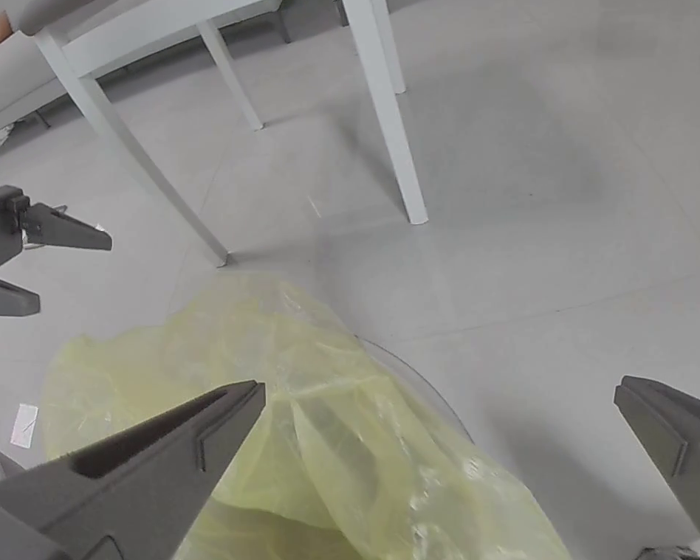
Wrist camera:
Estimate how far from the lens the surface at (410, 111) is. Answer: 70.4 cm.
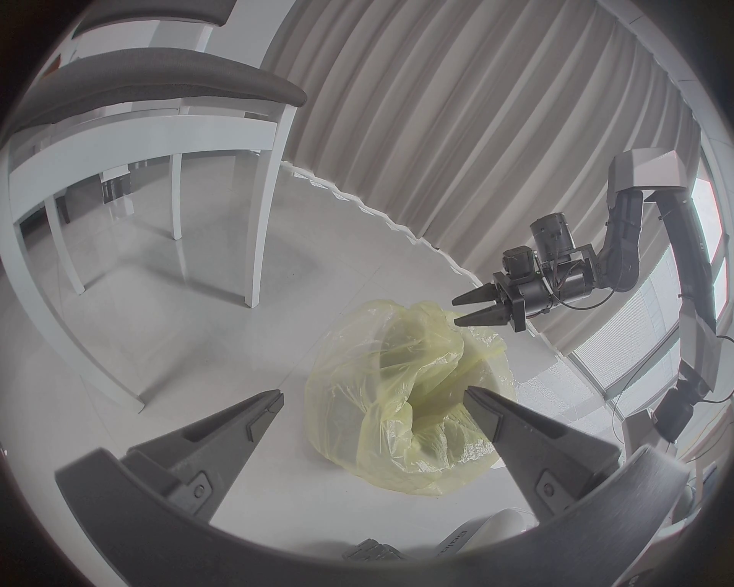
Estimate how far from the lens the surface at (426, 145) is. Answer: 100.9 cm.
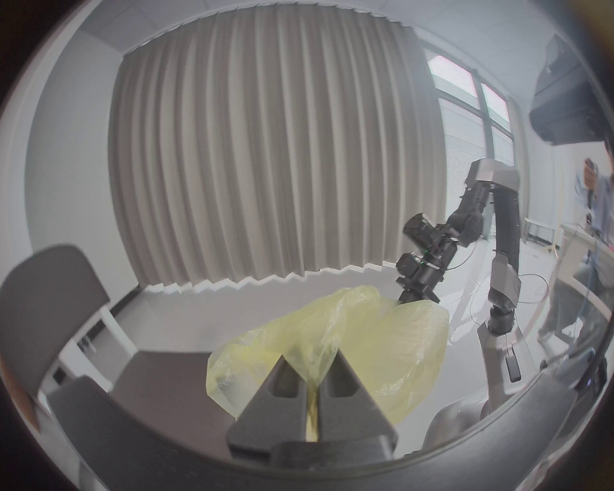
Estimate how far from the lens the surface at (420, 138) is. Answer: 111.6 cm.
